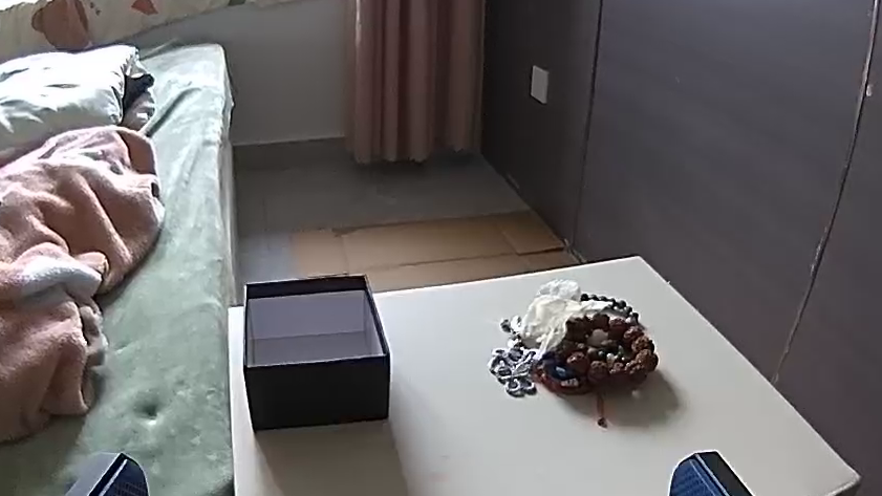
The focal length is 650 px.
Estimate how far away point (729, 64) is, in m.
0.943
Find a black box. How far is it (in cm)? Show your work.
Location: (315, 349)
Opposite edges: (243, 357), (386, 345)
Apparent size = √((386 - 243)² + (357 - 345)²) = 144 px
Physical size ≈ 10.4 cm
Distance = focal length · physical size / apparent size = 650 · 10.4 / 144 = 46.9 cm
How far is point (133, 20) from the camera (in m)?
1.730
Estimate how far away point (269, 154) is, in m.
2.054
